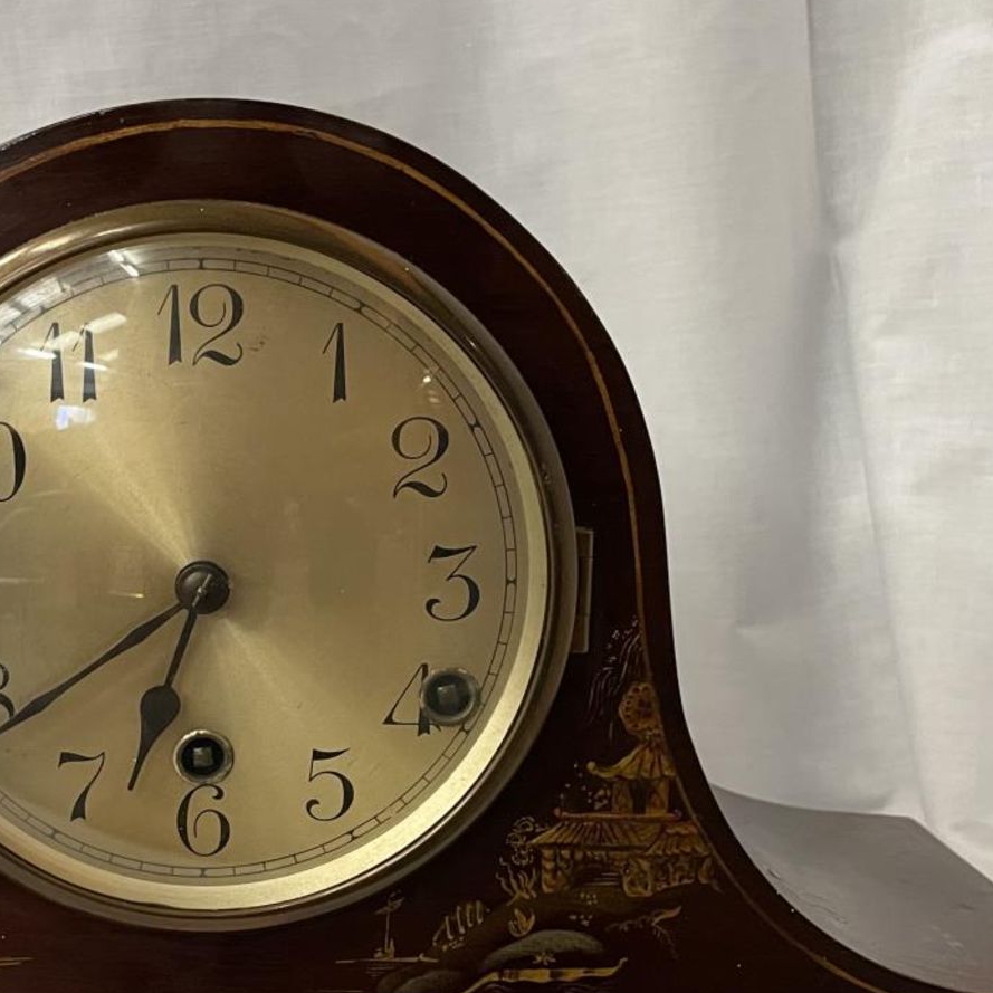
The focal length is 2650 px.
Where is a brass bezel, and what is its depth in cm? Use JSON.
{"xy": [284, 234], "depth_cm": 55.0}
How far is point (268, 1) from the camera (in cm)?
70.8
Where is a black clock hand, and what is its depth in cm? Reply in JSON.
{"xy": [163, 695], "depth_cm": 56.8}
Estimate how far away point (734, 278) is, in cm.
72.5
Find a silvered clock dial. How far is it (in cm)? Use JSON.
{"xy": [202, 566], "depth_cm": 55.6}
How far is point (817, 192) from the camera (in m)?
0.723
